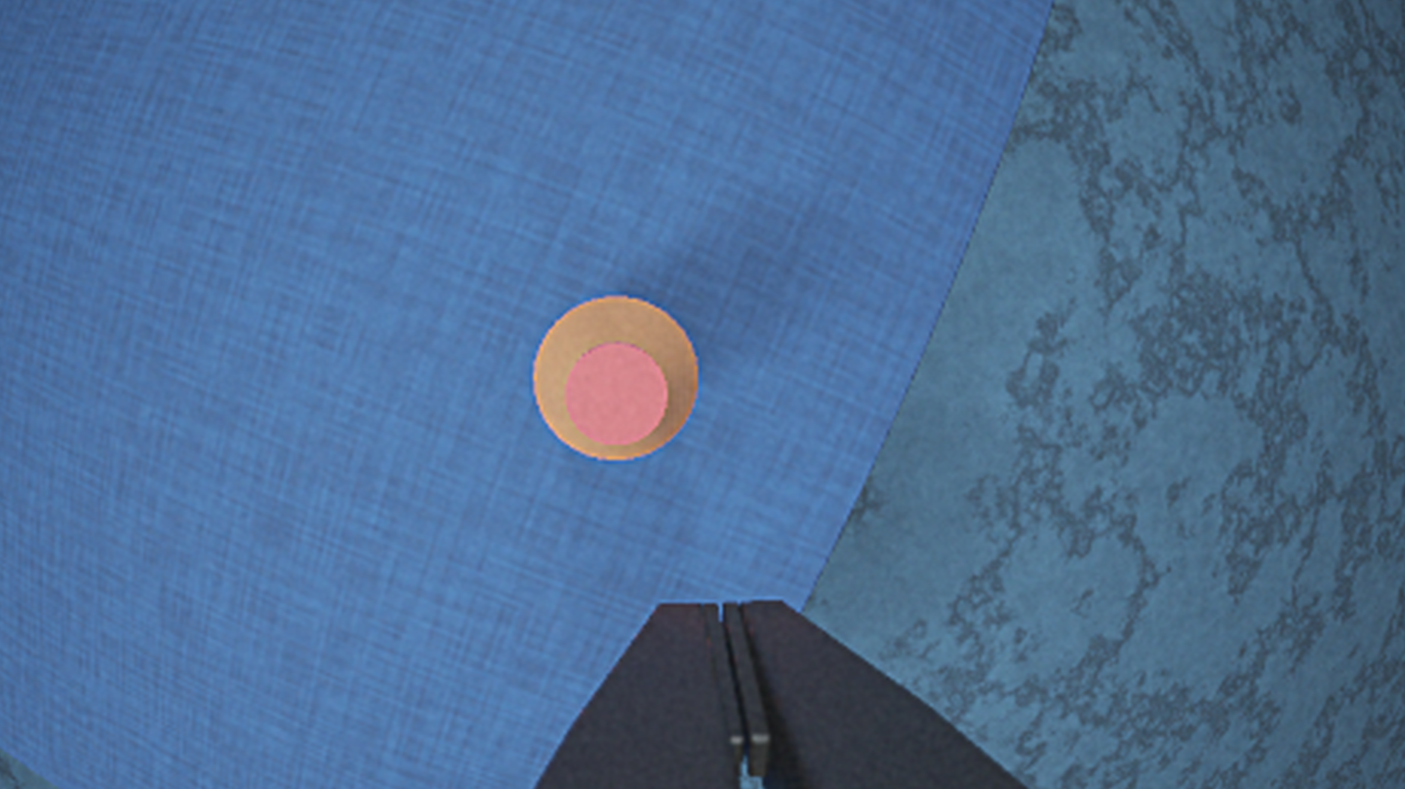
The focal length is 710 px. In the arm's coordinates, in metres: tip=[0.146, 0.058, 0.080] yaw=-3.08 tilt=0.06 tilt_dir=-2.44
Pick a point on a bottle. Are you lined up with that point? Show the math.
Bottle: pixel (617, 379)
Where the gripper would land: (663, 442)
Gap right in the picture ≈ -0.016 m
Gap up in the picture ≈ 0.028 m
Picture right, in the arm's axes = (cos(yaw), sin(yaw)) = (cos(-3.08), sin(-3.08)) = (-0.998, -0.062)
Picture up, in the arm's axes = (-sin(yaw), cos(yaw)) = (0.062, -0.998)
Move = gap right × picture right + gap up × picture up = -0.016 × (-0.998, -0.062) + 0.028 × (0.062, -0.998) = (0.018, -0.027) m
New position = tip + move = (0.146, 0.058) + (0.018, -0.027) = (0.164, 0.031) m
Length of the move = √(0.018² + (-0.027)²) = 0.032 m
Lined up (within 0.02 m)? 0.032 ≥ 0.02, so no
